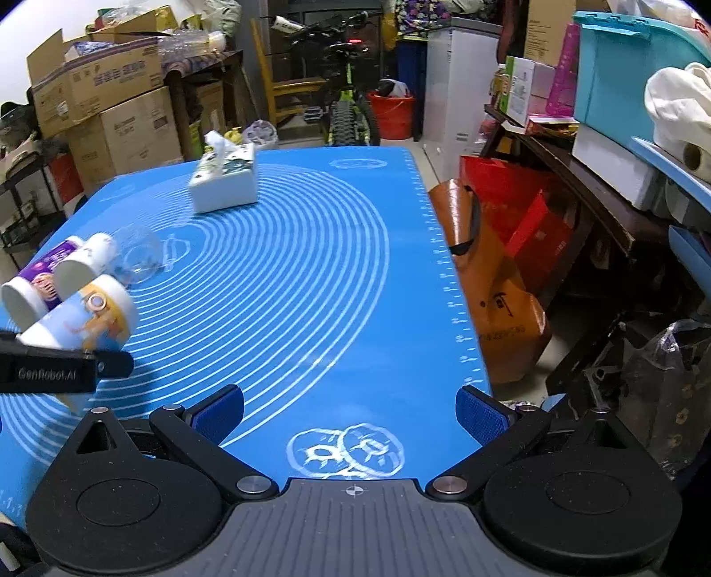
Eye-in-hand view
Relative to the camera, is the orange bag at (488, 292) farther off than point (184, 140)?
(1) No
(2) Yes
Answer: 1
